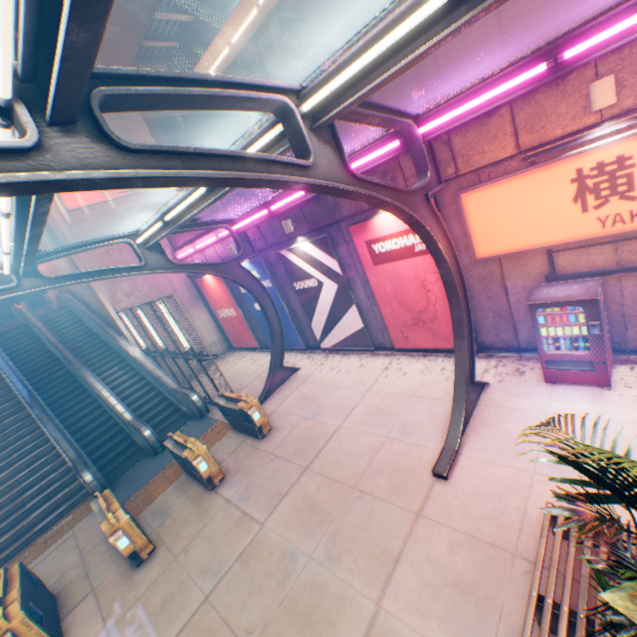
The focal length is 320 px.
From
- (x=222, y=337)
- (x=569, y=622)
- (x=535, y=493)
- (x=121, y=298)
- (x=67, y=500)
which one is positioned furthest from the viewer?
(x=222, y=337)

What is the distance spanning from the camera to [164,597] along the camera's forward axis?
629 cm

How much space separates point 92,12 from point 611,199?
7442mm

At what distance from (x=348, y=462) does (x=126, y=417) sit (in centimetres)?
933

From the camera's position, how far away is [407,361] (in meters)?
10.2

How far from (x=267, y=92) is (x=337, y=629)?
733cm

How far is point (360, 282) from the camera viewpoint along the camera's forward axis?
10375 mm

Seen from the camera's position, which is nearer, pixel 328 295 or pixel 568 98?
pixel 568 98

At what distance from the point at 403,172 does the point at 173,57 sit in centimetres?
1643

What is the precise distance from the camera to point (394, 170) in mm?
7855

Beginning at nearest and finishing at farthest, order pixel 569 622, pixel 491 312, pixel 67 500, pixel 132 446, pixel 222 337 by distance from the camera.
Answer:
pixel 569 622 < pixel 491 312 < pixel 67 500 < pixel 132 446 < pixel 222 337

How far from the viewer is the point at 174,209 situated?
7.43 m

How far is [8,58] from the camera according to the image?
1.77 m

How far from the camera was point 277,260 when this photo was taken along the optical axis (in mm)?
12367

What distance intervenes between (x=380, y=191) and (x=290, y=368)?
8.79m

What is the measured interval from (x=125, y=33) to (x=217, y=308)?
1153 centimetres

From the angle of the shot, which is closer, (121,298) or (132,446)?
(132,446)

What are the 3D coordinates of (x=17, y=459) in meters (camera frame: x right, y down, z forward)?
(-10.85, 5.07, 11.48)

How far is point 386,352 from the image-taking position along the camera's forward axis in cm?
1109

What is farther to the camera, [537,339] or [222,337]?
[222,337]

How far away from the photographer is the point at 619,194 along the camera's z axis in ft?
18.0

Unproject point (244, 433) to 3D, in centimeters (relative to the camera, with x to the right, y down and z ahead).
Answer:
(-242, 376, 1041)

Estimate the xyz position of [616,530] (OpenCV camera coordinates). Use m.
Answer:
(2.21, 1.57, 2.36)
